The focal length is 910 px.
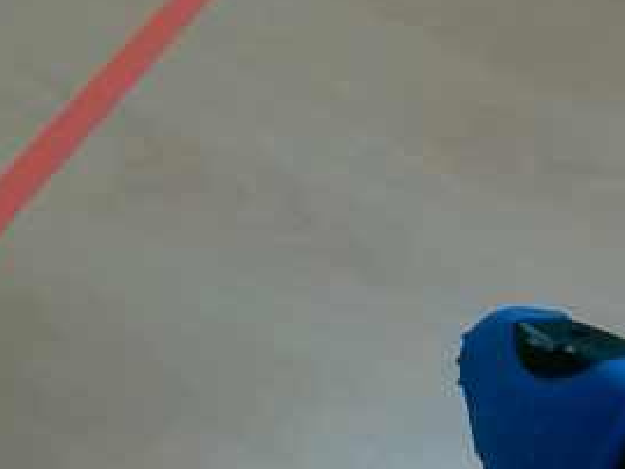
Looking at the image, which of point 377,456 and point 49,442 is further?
point 377,456

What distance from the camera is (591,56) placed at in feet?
1.82

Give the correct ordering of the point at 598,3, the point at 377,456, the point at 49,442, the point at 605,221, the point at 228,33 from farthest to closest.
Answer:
the point at 598,3 > the point at 228,33 > the point at 605,221 > the point at 377,456 > the point at 49,442

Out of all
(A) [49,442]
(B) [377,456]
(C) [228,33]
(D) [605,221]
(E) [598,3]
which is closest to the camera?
(A) [49,442]

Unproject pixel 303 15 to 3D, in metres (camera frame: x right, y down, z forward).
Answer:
(-0.007, -0.124, 0.536)

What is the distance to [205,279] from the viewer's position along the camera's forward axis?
0.40 meters

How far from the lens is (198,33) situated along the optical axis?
51.0 cm

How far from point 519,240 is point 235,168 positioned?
0.453ft

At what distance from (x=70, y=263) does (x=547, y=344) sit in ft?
1.03

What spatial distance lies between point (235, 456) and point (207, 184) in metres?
0.14

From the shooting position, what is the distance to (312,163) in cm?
45.8

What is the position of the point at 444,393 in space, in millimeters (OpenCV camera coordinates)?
(54, 66, 381)

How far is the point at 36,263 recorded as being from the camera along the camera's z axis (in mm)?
386

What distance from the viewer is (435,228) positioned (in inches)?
17.43

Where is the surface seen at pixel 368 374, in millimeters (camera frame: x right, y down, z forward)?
(22, 59, 381)

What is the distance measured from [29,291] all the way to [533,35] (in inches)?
13.17

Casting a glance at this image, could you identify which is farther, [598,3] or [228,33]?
[598,3]

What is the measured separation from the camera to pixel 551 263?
17.40 inches

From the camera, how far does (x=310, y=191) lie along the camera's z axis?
445 millimetres

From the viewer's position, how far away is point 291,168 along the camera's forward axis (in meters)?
0.45

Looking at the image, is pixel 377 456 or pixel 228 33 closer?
pixel 377 456

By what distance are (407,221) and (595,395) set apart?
1.137 ft

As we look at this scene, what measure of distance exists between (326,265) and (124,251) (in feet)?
0.30
